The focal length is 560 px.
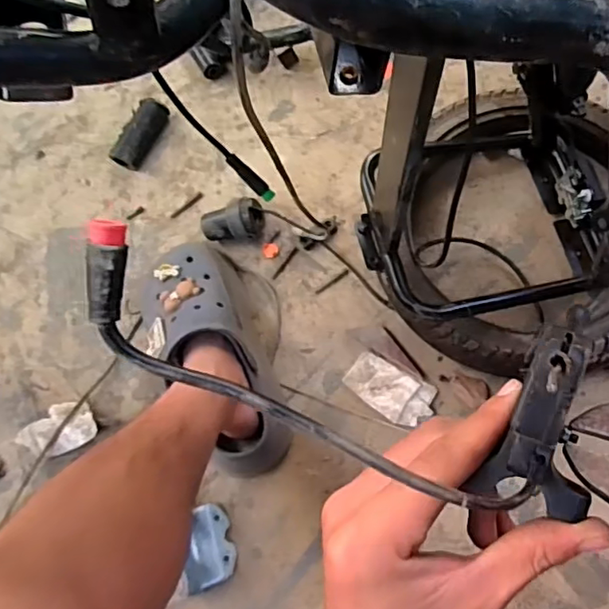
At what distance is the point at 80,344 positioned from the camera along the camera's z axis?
728mm

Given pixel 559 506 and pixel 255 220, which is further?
pixel 255 220

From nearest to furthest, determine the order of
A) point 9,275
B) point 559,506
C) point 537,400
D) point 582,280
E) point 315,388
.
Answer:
point 537,400 < point 559,506 < point 582,280 < point 315,388 < point 9,275

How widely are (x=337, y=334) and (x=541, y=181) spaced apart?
0.323 meters

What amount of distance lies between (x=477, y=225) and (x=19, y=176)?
24.03 inches

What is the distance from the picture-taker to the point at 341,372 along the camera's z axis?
2.136 ft

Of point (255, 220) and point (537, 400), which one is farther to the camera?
point (255, 220)

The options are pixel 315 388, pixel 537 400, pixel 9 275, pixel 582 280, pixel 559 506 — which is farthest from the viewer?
pixel 9 275

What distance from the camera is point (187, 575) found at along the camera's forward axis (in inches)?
23.92

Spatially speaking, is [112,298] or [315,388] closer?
[112,298]

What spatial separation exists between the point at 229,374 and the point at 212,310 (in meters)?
0.091

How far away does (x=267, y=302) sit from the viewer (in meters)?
0.700

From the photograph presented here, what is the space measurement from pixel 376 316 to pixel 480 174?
0.769 feet

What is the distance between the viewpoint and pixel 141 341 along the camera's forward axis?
2.319ft

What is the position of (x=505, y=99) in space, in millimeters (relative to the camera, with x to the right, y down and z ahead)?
(252, -258, 645)

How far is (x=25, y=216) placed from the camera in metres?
0.816

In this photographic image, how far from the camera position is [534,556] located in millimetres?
197

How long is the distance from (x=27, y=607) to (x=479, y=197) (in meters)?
0.589

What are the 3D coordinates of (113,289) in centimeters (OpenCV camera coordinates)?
(-4.0, -0.4, 13.8)

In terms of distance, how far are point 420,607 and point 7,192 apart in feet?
2.633

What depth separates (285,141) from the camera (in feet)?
2.525

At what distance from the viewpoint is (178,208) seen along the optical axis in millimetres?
769

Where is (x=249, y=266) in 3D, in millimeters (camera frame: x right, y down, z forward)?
(-57, -51, 720)
